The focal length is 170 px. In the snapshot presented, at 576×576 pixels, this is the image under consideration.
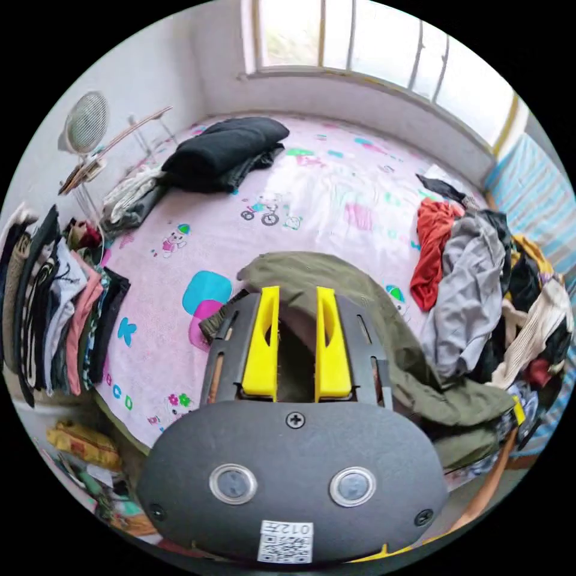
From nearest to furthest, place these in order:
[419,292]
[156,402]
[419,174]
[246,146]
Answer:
1. [156,402]
2. [419,292]
3. [246,146]
4. [419,174]

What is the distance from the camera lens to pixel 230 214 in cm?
53.4

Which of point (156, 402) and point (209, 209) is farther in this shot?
point (209, 209)

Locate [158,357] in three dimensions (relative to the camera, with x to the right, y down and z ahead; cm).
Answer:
(-35.8, 17.8, 35.9)

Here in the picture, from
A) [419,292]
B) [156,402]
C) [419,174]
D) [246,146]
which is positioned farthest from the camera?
[419,174]

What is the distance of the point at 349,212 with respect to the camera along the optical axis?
0.55 meters

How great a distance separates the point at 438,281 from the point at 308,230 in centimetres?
45.3

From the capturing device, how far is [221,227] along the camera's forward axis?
51.3 cm

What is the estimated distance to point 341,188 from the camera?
1.968ft

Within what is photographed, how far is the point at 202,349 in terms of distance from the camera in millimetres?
375

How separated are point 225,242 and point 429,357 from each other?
2.260 ft

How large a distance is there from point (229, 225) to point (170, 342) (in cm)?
39.9

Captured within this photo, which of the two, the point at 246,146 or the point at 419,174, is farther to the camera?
the point at 419,174

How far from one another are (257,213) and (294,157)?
1.501 feet

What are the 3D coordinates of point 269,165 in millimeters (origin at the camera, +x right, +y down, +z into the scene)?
(-93, -578, 643)

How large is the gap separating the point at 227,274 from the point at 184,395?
343 mm

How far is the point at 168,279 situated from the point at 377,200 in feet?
2.67

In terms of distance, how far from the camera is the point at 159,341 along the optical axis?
1.230 feet

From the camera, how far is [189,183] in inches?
21.81

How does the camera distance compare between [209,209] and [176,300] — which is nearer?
[176,300]

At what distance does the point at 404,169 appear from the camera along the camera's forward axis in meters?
0.73

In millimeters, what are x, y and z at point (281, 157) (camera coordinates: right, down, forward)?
(-42, -672, 689)

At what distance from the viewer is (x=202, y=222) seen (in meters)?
0.52
